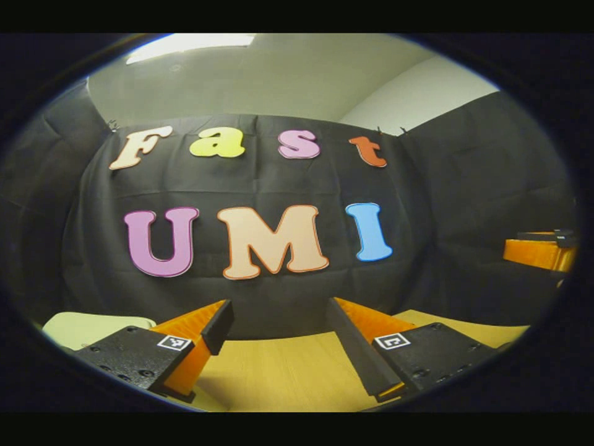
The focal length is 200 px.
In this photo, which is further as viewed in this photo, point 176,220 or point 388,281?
point 388,281

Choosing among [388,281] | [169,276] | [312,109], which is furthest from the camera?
[312,109]

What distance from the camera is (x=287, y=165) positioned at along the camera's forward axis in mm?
729

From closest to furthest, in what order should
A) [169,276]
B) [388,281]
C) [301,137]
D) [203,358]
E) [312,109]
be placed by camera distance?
[203,358], [169,276], [388,281], [301,137], [312,109]

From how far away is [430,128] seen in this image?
772mm

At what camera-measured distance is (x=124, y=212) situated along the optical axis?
20.08 inches

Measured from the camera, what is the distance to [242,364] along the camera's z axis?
469 mm

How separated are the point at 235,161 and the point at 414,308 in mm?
1081

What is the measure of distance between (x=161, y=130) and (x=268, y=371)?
123.3 centimetres

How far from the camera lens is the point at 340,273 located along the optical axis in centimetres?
63.5

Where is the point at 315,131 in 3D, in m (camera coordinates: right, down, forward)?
(0.098, -0.499, 0.844)

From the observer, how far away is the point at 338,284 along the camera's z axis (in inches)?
24.87

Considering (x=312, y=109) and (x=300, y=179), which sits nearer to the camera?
(x=300, y=179)

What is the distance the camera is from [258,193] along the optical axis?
2.164 feet

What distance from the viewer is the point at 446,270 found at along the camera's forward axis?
669 mm

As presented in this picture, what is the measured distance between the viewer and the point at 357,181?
779mm

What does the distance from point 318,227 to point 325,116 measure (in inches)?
99.09

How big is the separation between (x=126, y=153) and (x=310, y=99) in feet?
7.524

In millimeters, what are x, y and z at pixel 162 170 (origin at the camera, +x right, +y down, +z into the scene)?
(-520, -236, 602)

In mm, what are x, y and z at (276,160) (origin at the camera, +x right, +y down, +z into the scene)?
(-79, -282, 729)

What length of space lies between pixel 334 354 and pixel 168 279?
626 millimetres

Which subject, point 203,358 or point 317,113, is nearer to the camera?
point 203,358

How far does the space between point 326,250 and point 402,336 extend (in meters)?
0.572
